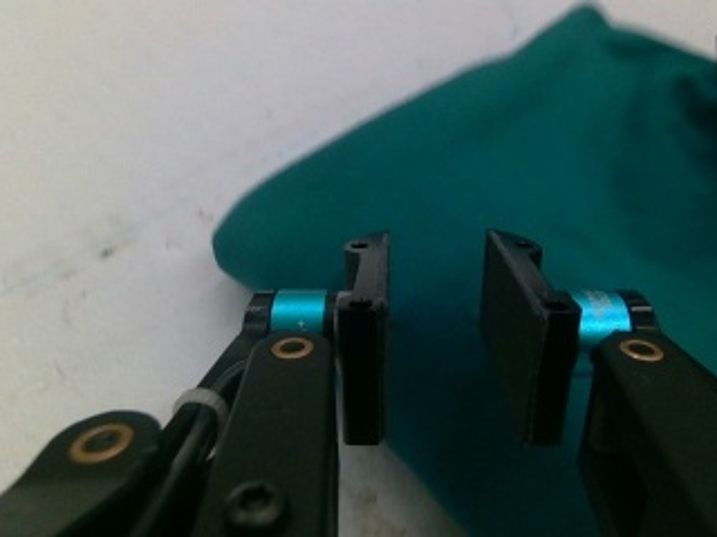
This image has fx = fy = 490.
Depth-wise, which is further back, the point at (408, 253) or the point at (269, 473)?
the point at (408, 253)

Estimate the distance between the camera and the point at (12, 70). (in inches) No need to be exact. Write numbers in words.
eight inches

How much distance separates the camera from the point at (570, 148)? (in inches) No need to be exact. Write numbers in words.
seven inches

Give me the range from the camera to the point at (514, 224). (in inches) No need to be exact. Write numbers in words.
seven inches

Tell me the distance from the viewpoint to the point at (75, 70). (in inches) No need to be exact. Write numbers in words.
eight inches

